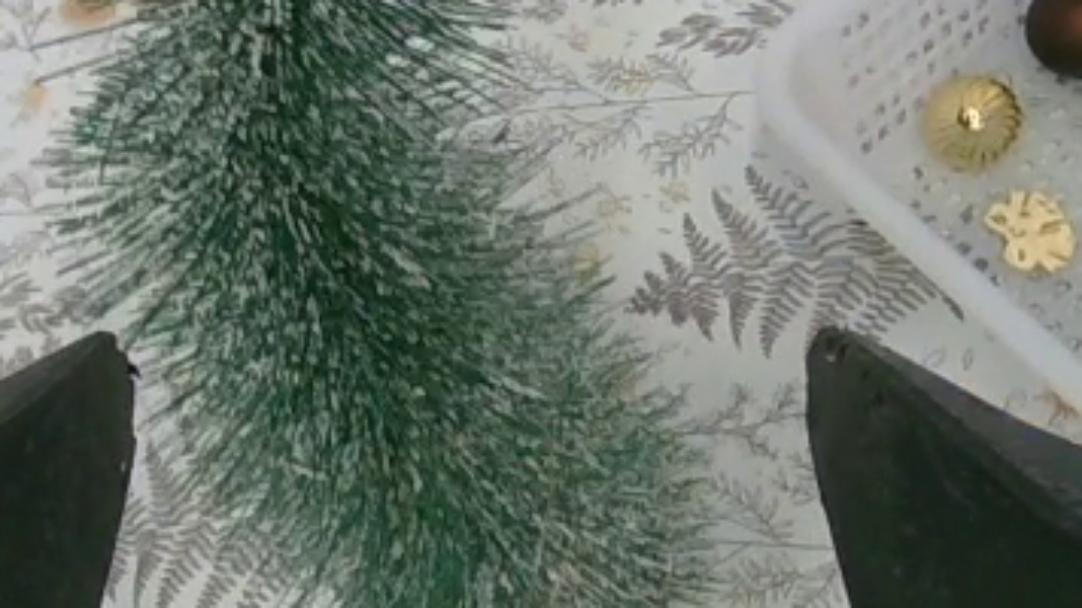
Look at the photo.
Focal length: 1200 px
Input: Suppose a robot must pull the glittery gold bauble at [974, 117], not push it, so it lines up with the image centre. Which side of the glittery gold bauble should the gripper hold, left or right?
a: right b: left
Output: b: left
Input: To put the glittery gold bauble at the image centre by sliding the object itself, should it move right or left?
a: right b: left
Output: b: left
